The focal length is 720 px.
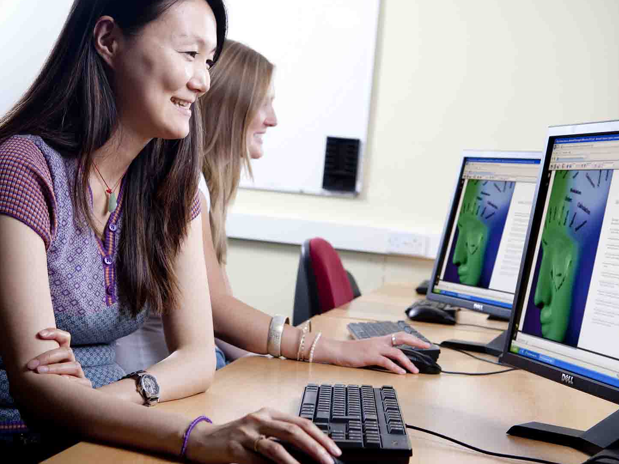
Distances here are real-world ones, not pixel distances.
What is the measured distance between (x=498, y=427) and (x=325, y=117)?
2818 mm

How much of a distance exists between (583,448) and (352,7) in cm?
309

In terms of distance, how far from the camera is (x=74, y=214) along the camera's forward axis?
1.25 m

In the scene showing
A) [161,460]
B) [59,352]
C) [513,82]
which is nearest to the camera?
[161,460]

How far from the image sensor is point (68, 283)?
124 centimetres

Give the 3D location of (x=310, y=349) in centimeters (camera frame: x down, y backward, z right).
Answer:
(25, -154, 0)

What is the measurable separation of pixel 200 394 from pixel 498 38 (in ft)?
9.60

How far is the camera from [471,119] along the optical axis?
12.0 ft

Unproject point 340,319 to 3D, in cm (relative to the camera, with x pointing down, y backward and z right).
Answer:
(26, -217, 9)

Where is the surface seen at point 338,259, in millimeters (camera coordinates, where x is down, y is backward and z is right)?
(107, -2865, 117)

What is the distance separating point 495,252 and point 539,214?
0.85 metres

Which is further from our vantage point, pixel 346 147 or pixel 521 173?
pixel 346 147

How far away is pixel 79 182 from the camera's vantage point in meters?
1.27

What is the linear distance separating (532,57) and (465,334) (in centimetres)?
207

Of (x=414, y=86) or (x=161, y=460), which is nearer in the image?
(x=161, y=460)

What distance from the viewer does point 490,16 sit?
3.62 meters

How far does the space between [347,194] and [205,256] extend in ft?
6.58

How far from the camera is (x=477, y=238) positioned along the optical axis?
2.07 metres

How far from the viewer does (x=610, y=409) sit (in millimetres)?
1288

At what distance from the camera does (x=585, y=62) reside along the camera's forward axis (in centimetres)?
355

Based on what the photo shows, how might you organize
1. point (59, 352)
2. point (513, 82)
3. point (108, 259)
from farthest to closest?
point (513, 82) > point (108, 259) > point (59, 352)

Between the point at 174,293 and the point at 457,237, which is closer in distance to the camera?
the point at 174,293

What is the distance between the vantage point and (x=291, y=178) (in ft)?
12.6
